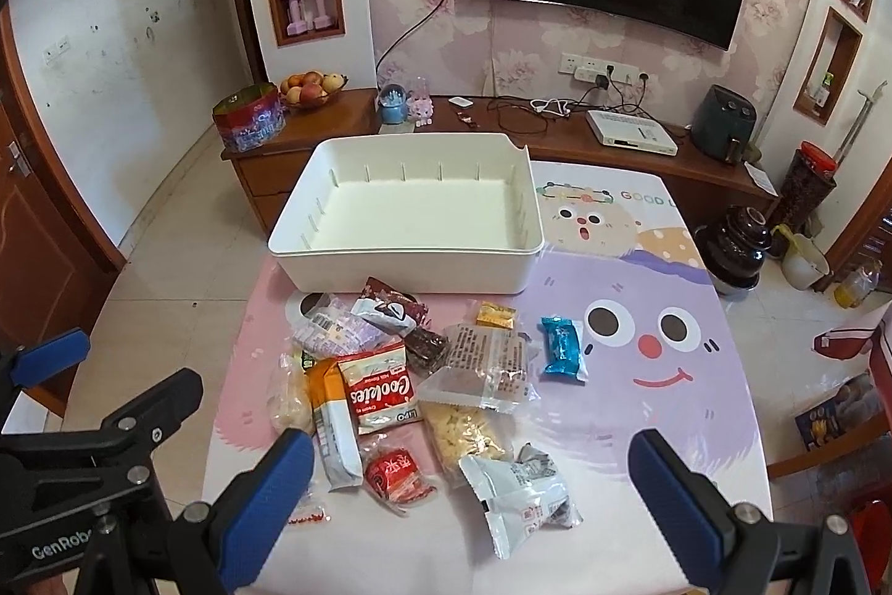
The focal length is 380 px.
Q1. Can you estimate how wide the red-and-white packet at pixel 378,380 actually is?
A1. 6.4 centimetres

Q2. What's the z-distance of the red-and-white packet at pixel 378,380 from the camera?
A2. 35.5 centimetres

